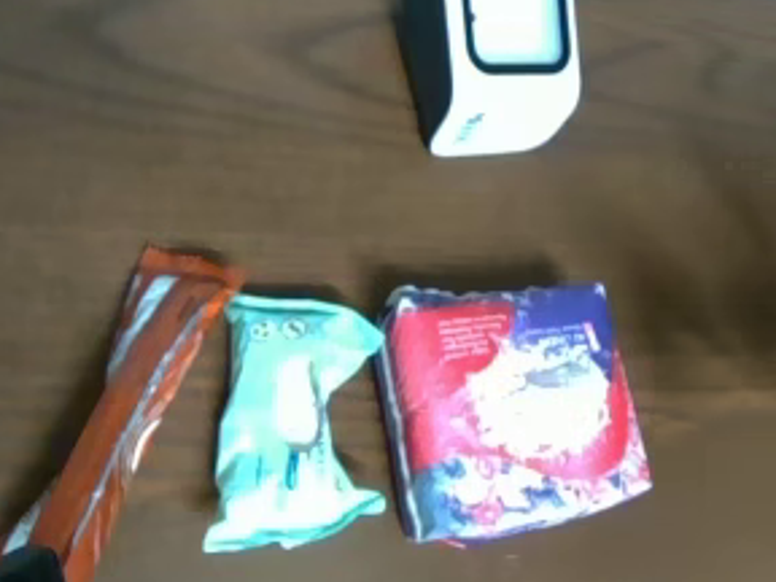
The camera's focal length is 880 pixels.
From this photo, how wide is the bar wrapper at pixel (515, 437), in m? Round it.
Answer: About 0.13 m
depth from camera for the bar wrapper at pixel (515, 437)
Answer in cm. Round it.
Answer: About 43 cm
